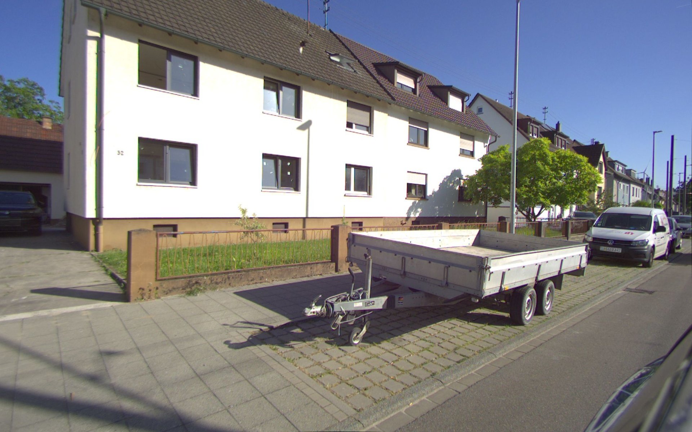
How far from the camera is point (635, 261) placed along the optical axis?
11.4 m

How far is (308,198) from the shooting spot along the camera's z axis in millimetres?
14180

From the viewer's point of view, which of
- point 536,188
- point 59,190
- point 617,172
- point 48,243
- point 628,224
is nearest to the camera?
point 48,243

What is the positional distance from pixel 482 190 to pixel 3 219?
2077 cm

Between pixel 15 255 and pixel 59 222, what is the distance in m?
12.3

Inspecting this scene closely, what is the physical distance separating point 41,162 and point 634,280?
25266mm

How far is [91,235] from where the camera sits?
31.6 ft

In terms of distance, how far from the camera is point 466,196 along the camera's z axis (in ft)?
70.4

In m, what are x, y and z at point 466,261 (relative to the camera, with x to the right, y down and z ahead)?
(1.86, 0.72, 5.33)

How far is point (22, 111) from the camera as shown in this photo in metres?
32.8

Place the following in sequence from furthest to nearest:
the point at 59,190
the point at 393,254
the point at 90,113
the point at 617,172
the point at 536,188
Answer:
the point at 617,172
the point at 59,190
the point at 536,188
the point at 90,113
the point at 393,254

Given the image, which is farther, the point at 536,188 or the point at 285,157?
the point at 536,188

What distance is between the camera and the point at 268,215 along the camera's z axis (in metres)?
13.1

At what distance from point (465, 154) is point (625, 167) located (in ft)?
159

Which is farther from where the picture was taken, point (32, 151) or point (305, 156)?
point (32, 151)

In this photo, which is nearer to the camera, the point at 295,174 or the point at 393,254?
the point at 393,254

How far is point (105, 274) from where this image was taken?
269 inches

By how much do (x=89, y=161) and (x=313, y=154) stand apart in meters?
7.38

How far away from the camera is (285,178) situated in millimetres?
16513

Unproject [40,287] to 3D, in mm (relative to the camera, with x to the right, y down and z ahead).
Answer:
(-4745, 1144, 5642)

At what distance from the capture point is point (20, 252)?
30.1 ft

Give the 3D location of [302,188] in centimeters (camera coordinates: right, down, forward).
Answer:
(-154, -89, 1402)

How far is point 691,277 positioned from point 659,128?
31.5m
